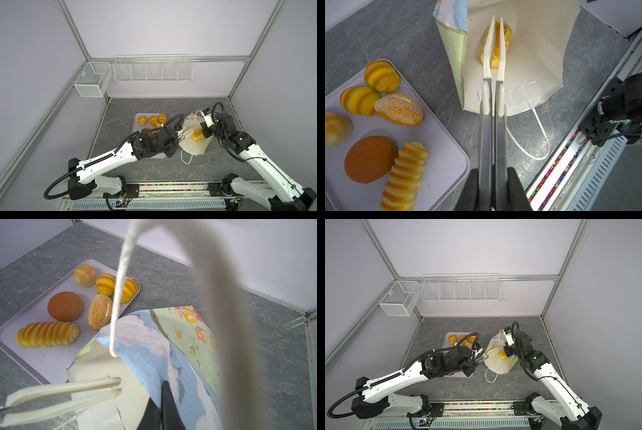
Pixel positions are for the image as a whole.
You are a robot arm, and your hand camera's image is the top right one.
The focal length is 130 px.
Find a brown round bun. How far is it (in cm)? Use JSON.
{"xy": [369, 159], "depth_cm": 27.2}
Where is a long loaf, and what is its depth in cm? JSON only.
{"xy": [405, 179], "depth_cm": 27.0}
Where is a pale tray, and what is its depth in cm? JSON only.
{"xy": [443, 149], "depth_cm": 32.3}
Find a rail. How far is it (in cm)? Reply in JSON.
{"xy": [558, 169], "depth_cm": 32.7}
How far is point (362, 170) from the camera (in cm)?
26.7
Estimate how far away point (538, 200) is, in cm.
30.9
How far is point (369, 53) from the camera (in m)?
0.382
